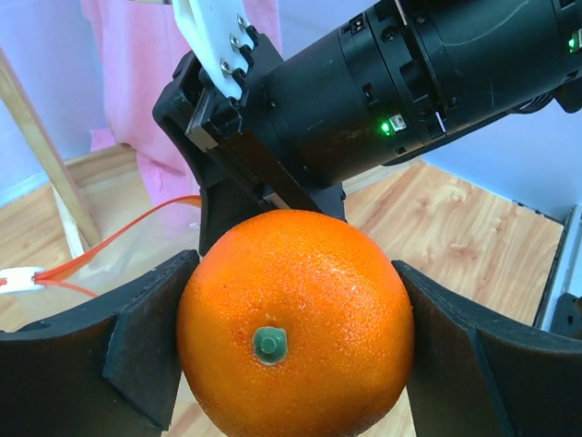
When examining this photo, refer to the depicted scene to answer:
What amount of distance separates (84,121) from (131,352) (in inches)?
25.20

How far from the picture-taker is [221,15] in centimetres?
12.7

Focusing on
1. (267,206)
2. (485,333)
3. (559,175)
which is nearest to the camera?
(485,333)

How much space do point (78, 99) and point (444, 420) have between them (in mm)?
673

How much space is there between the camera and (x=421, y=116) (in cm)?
12.4

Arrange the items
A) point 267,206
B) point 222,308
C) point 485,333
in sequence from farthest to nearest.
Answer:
point 267,206
point 222,308
point 485,333

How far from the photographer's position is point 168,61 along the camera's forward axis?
15.06 inches

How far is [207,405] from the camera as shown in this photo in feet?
0.325

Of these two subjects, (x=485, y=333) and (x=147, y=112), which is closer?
(x=485, y=333)

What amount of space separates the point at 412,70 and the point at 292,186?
0.189ft

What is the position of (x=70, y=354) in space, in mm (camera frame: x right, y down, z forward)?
(-41, 25, 66)

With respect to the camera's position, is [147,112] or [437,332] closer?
[437,332]

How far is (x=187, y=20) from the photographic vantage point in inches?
4.42

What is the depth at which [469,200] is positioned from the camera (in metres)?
0.605

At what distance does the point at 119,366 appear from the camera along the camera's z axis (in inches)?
3.32

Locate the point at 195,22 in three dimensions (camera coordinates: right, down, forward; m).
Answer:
(-0.030, -0.061, 0.113)

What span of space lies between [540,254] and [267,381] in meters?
0.586

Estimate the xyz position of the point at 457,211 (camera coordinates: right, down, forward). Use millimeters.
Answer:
(274, -12, 586)

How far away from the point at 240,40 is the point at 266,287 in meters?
0.095

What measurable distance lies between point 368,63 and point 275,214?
0.198ft

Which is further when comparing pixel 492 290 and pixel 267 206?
pixel 492 290

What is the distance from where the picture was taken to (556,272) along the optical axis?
1.681 feet

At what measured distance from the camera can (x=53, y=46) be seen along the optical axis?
0.522m
